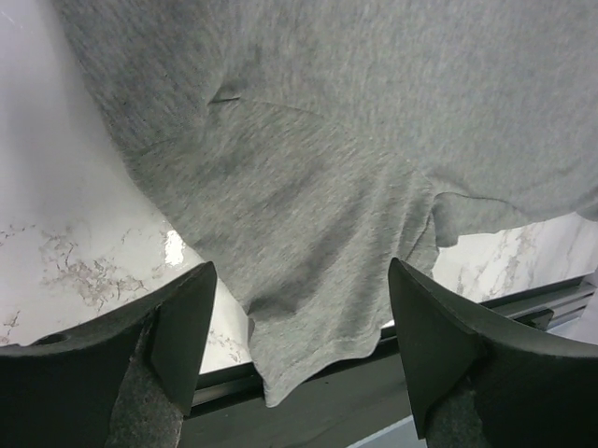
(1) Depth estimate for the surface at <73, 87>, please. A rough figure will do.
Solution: Roughly 13 centimetres.
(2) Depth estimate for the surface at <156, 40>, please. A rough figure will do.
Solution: Roughly 14 centimetres.
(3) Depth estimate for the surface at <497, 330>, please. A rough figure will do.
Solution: Roughly 8 centimetres.
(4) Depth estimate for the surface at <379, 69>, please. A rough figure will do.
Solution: Roughly 20 centimetres.
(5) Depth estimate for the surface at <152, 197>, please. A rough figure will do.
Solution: Roughly 16 centimetres.
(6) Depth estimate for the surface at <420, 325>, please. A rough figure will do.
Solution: Roughly 11 centimetres.
